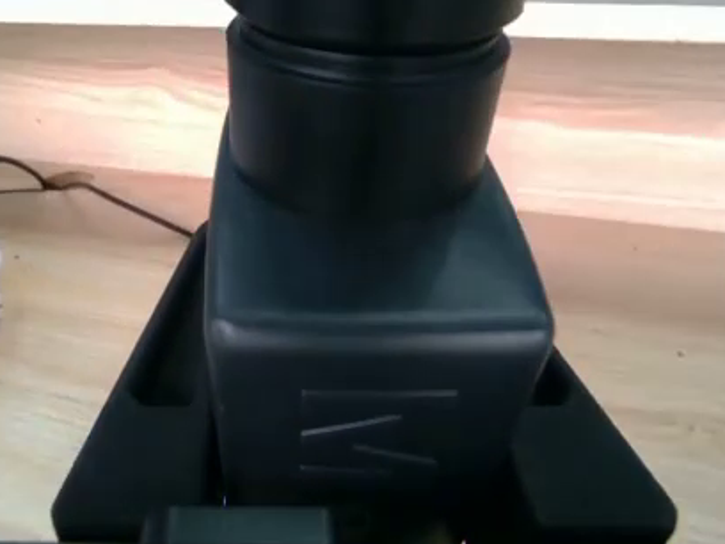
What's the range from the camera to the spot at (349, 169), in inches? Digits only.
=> 2.5
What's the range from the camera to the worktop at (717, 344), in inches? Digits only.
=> 15.2
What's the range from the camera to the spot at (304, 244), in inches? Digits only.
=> 2.6
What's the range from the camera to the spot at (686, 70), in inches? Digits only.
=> 17.5
